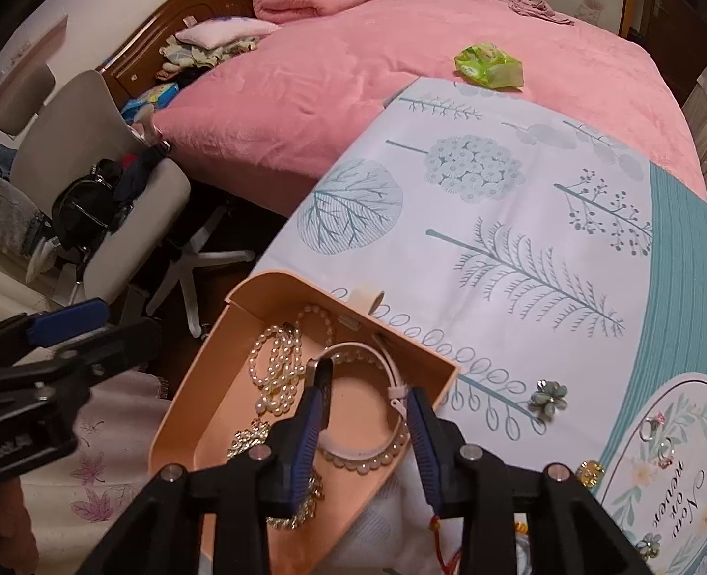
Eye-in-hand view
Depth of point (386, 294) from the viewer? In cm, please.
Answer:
Looks like 19.9 centimetres.
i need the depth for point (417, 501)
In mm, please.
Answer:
It's 140 millimetres away.
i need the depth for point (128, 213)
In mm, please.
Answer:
About 709 millimetres.
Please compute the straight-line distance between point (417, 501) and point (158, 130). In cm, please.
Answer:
They're about 116.7 centimetres apart.
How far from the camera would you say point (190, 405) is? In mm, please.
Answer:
167 millimetres or so.
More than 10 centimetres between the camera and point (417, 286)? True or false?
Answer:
True
